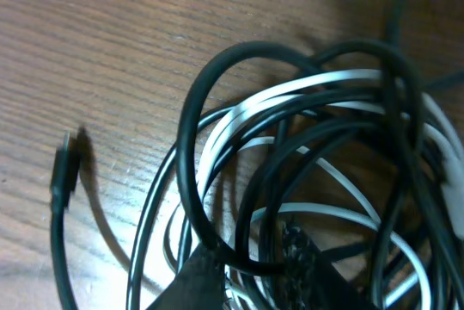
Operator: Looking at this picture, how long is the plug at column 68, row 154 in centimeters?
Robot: About 3.3 centimeters
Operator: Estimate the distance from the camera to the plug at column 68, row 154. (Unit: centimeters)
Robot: About 11.7 centimeters
